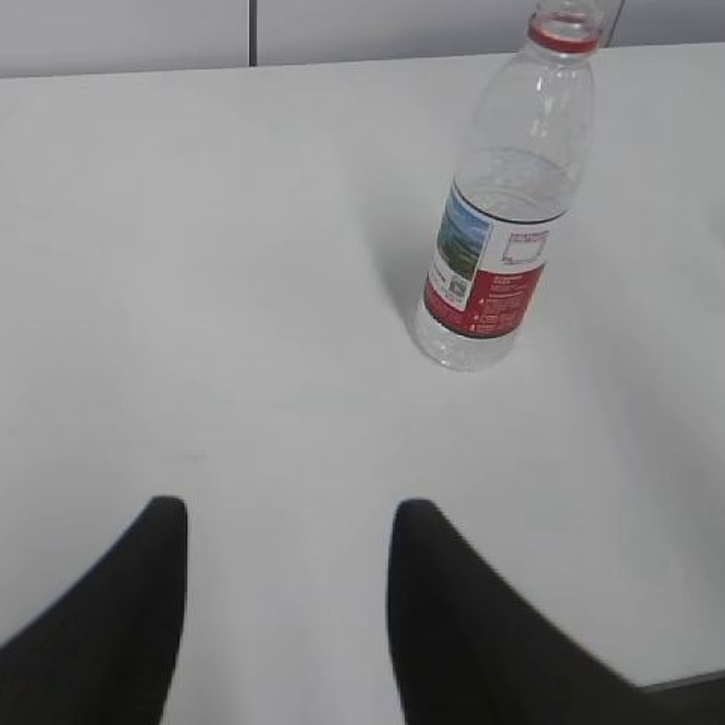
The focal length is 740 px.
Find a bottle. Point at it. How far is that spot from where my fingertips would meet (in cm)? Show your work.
Where the fingertips would meet: at (296, 533), depth ≈ 12.0 cm
Bottle: at (506, 213), depth ≈ 36.4 cm
Forward = object depth − fingertip depth = 36.4 − 12.0 = 24.4 cm
Right of the fingertips ≈ 10.7 cm
Down from the fingertips ≈ -9.2 cm
Straight-line distance = √(forward² + right² + down²) = √(24.4² + 10.7² + (-9.2)²) = 28.2 cm
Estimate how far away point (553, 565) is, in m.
0.374
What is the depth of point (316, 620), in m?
0.351
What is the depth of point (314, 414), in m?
0.431
